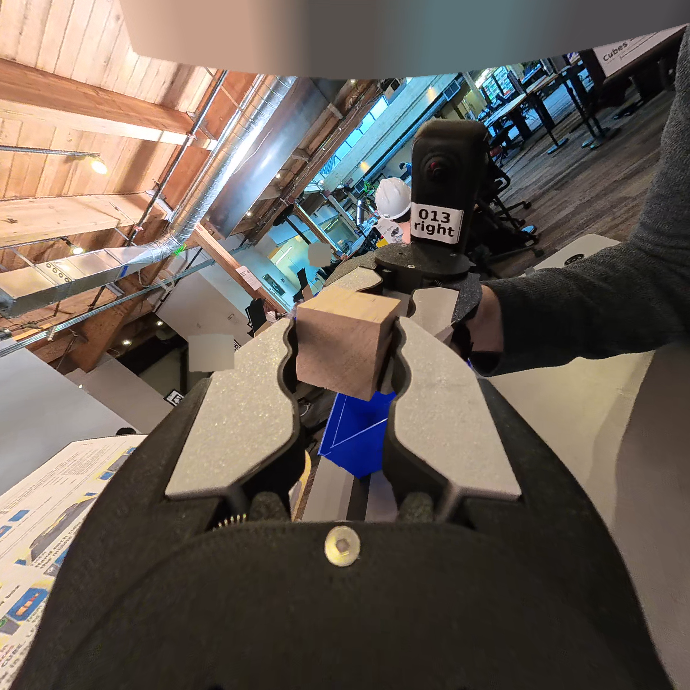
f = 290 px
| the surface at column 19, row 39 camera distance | 6.3 ft |
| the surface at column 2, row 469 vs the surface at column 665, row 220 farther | The surface at column 2, row 469 |
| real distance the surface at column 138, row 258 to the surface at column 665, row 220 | 15.0 ft |
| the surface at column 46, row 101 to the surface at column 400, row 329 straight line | 10.8 ft |
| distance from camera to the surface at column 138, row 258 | 12.0 ft |
